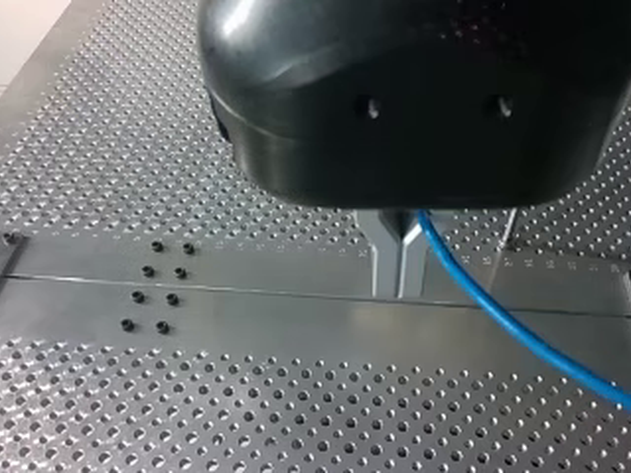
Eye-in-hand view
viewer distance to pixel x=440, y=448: 0.444 m
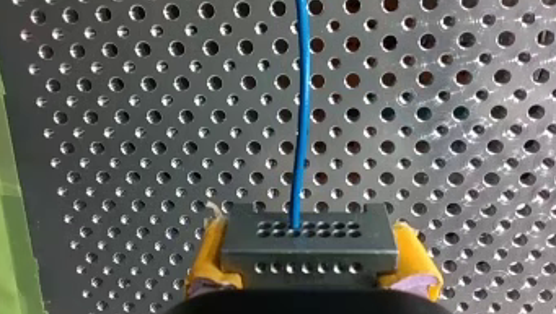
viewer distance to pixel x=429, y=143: 0.283 m
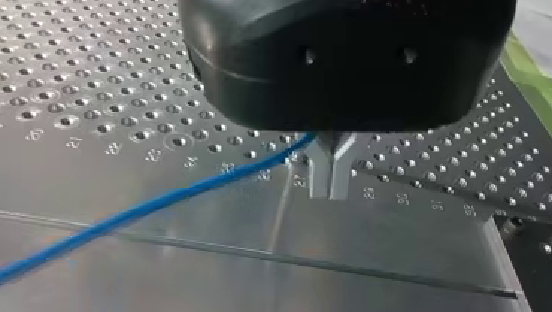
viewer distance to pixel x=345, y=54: 0.084 m
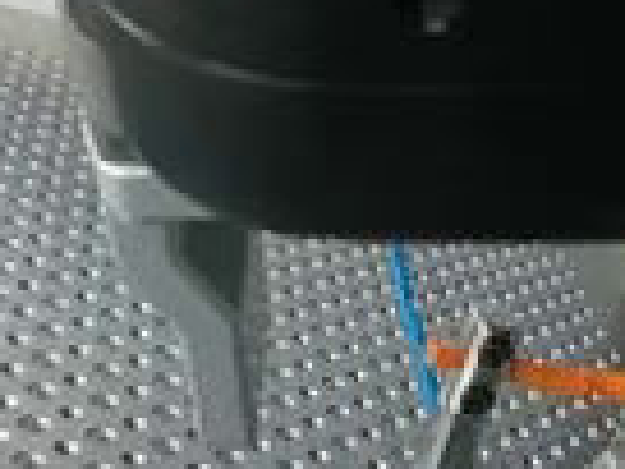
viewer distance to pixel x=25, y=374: 0.452 m
